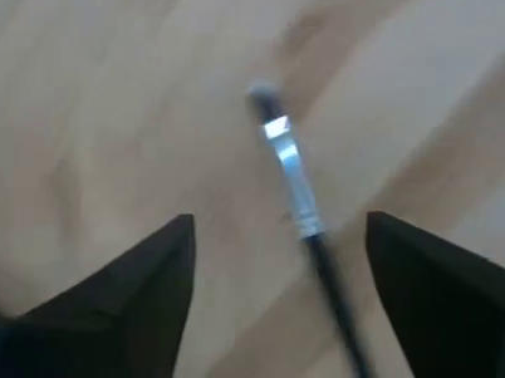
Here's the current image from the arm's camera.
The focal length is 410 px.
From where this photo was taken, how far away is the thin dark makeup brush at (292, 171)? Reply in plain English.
Looks like 0.139 metres.
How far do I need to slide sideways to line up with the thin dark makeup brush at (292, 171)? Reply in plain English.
About 0.008 metres right.
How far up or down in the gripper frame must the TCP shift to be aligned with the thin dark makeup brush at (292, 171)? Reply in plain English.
0.003 metres up.
